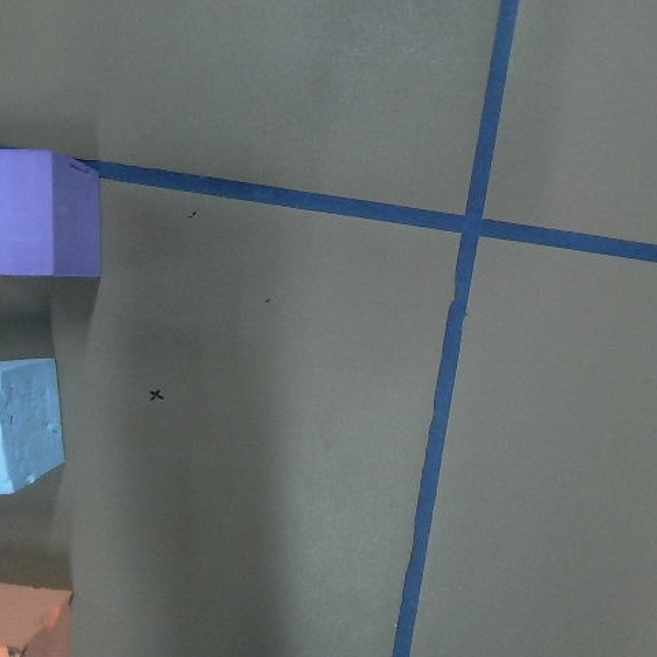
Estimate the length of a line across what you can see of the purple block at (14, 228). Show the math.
Real size ~ 6.0 cm
Opposite edges: (14, 149), (14, 275)
Size in the image = 275 - 149 = 126 px
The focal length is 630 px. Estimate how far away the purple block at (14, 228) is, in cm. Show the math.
Depth = focal length * real size / size in the image = 630 * 6.0 / 126 = 30.0 cm
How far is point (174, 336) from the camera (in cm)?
36.8
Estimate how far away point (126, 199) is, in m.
0.363
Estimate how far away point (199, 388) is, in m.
0.370
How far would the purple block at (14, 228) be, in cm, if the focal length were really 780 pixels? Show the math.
Depth = focal length * real size / size in the image = 780 * 6.0 / 126 = 37.1 cm
